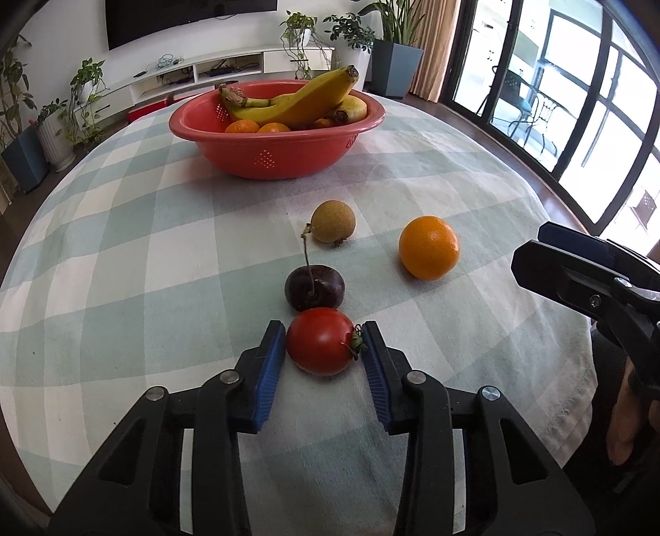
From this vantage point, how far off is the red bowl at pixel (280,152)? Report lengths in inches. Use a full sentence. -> The red bowl at pixel (280,152) appears at a camera distance of 6.3 inches.
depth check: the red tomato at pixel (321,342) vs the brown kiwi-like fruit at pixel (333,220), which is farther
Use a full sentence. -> Given the red tomato at pixel (321,342) and the brown kiwi-like fruit at pixel (333,220), the farther one from the lens is the brown kiwi-like fruit.
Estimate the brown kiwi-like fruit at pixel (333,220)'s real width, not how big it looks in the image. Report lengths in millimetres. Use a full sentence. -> The real-world width of the brown kiwi-like fruit at pixel (333,220) is close to 28 millimetres.
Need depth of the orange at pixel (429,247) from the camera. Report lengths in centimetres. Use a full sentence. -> The orange at pixel (429,247) is at a depth of 13.6 centimetres.
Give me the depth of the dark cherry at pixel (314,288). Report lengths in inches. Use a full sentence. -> The estimated depth of the dark cherry at pixel (314,288) from the camera is 4.8 inches.
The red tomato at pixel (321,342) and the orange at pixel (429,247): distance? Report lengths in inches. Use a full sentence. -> Measured in 3D, the distance from the red tomato at pixel (321,342) to the orange at pixel (429,247) is 3.2 inches.
